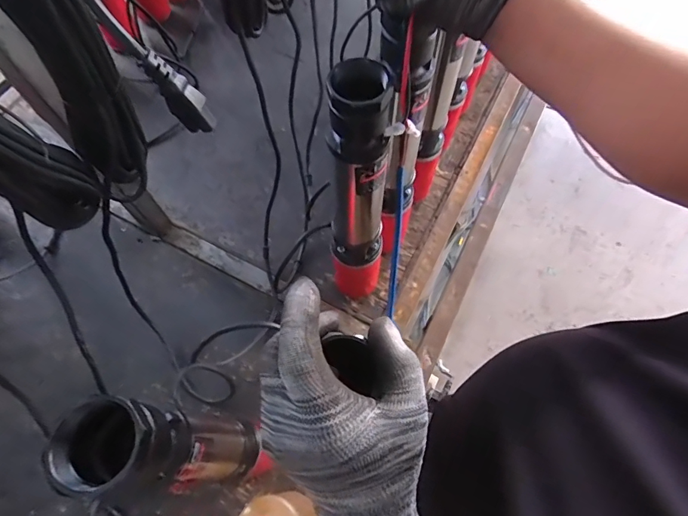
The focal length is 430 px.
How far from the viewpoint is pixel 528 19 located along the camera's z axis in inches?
13.84

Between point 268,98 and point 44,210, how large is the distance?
615 millimetres

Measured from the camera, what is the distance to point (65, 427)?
24.4 centimetres

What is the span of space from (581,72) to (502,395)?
28.2 cm

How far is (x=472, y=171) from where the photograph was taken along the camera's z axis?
0.870 meters

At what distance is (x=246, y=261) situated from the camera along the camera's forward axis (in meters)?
0.776

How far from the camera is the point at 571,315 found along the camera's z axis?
5.091ft

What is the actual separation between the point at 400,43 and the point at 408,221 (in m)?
0.415

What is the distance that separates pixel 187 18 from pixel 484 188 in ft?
4.173

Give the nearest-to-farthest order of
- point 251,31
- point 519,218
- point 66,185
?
point 66,185, point 251,31, point 519,218

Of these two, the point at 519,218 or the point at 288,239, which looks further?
the point at 519,218

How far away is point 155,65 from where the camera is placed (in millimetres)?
267

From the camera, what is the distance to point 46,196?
36.2cm

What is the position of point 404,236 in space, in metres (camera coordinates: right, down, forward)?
(0.111, -0.039, 0.791)

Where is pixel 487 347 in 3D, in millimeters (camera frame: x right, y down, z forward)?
(509, 316, 1516)

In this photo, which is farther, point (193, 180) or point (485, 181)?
point (485, 181)

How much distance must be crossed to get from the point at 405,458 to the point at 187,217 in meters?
0.692

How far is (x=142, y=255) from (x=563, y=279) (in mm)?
1448

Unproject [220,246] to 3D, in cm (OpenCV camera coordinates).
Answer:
(-22.9, -2.2, 79.2)

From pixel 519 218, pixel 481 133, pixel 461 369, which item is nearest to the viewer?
pixel 481 133

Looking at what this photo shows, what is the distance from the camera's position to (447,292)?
2.468 ft

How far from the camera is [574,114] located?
1.252 feet

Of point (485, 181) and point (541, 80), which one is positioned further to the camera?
point (485, 181)
